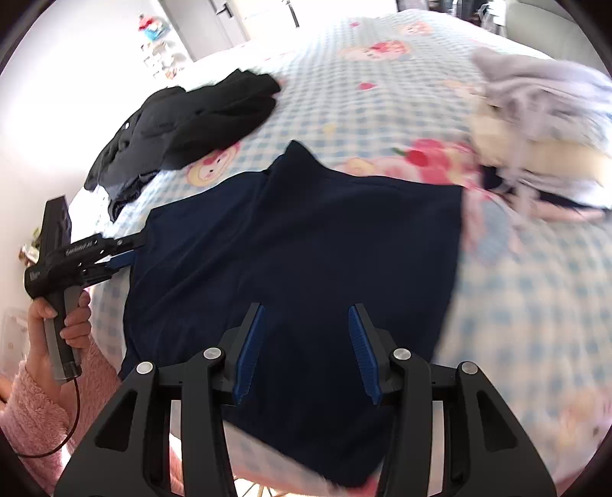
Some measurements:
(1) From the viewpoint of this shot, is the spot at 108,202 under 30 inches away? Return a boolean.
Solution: True
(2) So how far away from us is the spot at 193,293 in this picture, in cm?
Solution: 19.9 centimetres.
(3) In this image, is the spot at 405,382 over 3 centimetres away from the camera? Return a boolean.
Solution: True
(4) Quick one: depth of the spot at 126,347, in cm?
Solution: 20.1 centimetres.
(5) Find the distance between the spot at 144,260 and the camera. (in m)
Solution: 0.239 metres.
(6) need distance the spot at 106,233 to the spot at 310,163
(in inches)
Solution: 15.3 inches.
